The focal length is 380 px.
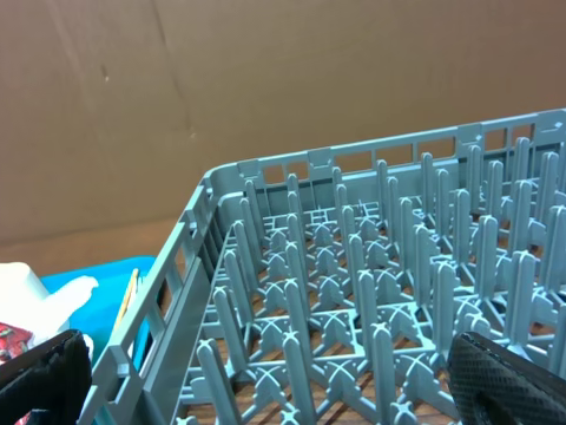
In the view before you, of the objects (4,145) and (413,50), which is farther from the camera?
(4,145)

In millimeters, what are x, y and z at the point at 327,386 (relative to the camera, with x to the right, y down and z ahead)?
(32, 125, 275)

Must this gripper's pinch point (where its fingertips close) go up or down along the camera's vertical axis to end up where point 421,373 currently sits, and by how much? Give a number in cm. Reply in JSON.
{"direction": "down", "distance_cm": 7.3}

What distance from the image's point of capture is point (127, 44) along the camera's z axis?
0.534 metres

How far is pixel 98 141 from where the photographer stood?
59.1 centimetres

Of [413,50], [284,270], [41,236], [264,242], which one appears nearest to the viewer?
[284,270]

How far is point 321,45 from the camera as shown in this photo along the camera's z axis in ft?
1.762

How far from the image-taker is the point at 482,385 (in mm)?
83

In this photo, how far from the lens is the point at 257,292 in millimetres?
388

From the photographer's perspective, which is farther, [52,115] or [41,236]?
[41,236]

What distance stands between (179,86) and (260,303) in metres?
0.353

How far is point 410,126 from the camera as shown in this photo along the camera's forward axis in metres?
0.586

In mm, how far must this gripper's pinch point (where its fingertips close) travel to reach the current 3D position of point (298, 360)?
154

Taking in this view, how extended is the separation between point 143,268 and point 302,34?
38.1 centimetres

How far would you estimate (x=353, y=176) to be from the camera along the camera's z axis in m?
0.498

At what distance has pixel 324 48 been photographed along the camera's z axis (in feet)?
1.770

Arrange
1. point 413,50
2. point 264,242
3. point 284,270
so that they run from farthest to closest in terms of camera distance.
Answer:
point 413,50, point 264,242, point 284,270

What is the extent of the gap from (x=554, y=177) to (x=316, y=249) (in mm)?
253

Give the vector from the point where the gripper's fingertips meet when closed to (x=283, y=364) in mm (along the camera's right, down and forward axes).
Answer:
(4, 74, 180)

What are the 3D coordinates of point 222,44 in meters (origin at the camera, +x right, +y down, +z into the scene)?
(-0.086, -0.237, 0.535)

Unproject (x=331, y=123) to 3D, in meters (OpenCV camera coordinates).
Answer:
(0.074, -0.135, 0.583)

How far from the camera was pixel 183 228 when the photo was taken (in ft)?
1.186

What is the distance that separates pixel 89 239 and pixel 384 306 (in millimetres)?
518

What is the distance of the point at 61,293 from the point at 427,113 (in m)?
0.529

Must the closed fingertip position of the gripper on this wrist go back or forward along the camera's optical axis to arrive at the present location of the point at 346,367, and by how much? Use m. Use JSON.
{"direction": "forward", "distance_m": 0.170}

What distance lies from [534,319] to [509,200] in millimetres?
167

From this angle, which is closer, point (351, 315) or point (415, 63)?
point (351, 315)
